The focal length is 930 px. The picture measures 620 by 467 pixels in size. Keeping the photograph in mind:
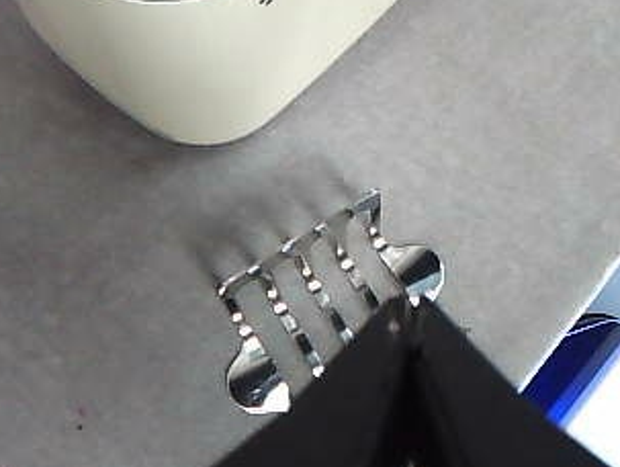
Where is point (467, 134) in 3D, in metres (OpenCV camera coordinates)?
(0.082, -0.052, 0.478)

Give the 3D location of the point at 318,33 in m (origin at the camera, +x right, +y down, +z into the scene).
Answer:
(0.003, -0.089, 0.409)

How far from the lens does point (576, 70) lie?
487 mm

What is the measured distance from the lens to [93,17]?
341mm

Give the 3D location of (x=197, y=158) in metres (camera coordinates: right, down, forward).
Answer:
(-0.056, -0.038, 0.473)

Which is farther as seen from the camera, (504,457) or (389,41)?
(389,41)

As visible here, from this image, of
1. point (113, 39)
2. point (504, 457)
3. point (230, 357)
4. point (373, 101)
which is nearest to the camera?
point (504, 457)

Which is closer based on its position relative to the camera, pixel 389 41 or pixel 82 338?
pixel 82 338

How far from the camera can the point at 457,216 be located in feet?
1.536

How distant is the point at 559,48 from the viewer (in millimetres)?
490

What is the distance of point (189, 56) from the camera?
35.2 centimetres

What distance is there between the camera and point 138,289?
1.503 ft

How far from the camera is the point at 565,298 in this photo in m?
0.458

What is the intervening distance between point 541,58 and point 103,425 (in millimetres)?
285

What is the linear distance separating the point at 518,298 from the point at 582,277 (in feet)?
0.113

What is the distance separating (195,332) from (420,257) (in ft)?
0.374

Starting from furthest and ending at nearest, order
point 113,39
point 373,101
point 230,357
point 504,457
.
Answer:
point 373,101
point 230,357
point 113,39
point 504,457

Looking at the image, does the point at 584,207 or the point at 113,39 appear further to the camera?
the point at 584,207

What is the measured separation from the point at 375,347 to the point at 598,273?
37.2cm

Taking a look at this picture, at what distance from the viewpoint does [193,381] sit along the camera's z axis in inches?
17.66

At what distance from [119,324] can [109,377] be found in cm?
2.4

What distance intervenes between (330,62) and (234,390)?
0.541 ft

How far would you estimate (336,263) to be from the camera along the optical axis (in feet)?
1.518
